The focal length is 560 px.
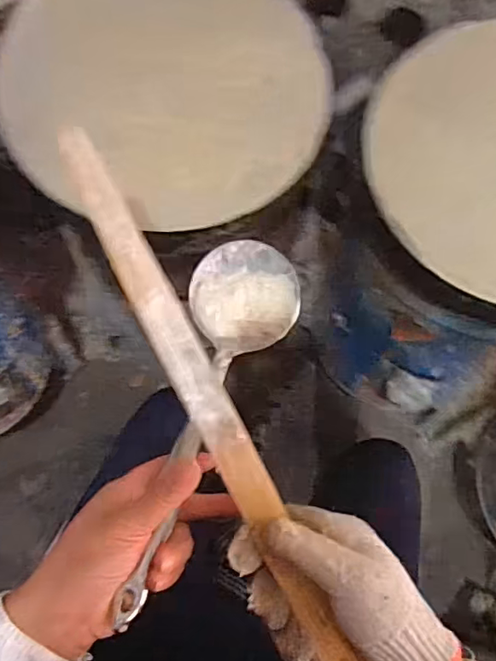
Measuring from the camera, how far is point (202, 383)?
14.44 inches

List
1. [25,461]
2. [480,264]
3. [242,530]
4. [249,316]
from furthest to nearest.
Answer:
[25,461]
[480,264]
[249,316]
[242,530]

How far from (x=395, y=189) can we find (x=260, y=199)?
6.05 inches

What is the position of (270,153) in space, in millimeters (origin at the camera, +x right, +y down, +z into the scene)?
(24, -192, 709)

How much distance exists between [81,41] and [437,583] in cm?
123.6

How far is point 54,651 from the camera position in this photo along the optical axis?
0.935 feet

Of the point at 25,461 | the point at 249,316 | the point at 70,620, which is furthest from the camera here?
the point at 25,461

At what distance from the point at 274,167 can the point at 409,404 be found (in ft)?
1.441

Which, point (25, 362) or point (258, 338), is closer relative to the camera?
point (258, 338)

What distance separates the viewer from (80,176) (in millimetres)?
401

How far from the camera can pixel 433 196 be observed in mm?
670

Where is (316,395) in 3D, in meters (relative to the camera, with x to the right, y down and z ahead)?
(0.159, 0.171, 1.319)

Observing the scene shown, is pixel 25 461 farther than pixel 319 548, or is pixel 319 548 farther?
pixel 25 461

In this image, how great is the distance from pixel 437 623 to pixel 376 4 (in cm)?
131.7

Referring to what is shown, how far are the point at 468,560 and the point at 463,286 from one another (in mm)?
853

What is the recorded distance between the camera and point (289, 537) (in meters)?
0.320

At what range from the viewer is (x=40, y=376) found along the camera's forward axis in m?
1.069

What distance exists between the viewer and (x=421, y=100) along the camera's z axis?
0.699 metres

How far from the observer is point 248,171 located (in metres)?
0.702

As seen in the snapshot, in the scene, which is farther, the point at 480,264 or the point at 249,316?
the point at 480,264

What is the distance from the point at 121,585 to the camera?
30.9 cm

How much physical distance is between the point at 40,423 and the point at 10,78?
28.71 inches

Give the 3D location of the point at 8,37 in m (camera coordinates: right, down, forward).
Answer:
(-0.311, -0.358, 0.798)
